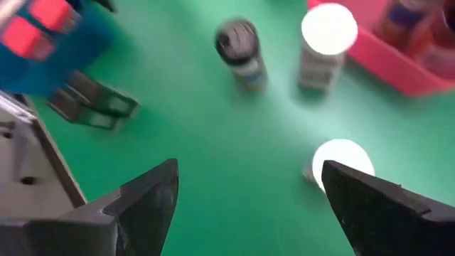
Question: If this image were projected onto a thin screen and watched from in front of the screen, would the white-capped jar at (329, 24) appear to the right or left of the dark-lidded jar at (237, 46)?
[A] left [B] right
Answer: B

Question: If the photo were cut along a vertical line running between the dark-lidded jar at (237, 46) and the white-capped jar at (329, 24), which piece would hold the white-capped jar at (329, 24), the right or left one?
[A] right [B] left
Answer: A

